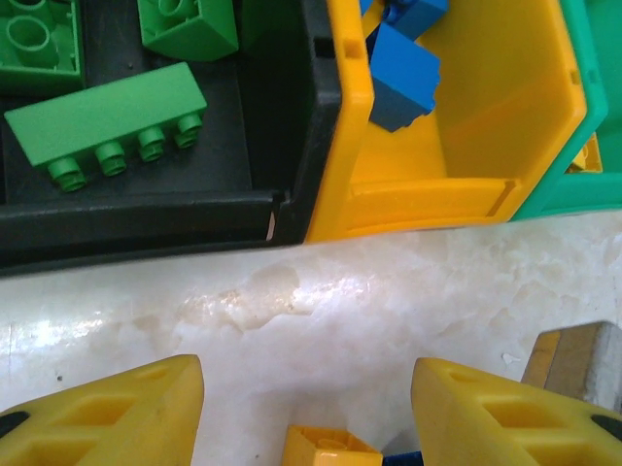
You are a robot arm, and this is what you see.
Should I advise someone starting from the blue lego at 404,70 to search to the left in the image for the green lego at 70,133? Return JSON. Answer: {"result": "yes"}
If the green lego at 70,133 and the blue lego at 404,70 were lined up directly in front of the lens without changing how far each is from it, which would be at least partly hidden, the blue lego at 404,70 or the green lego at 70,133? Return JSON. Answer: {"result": "the blue lego"}
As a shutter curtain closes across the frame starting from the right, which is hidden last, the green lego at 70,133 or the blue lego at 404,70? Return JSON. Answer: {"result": "the green lego"}
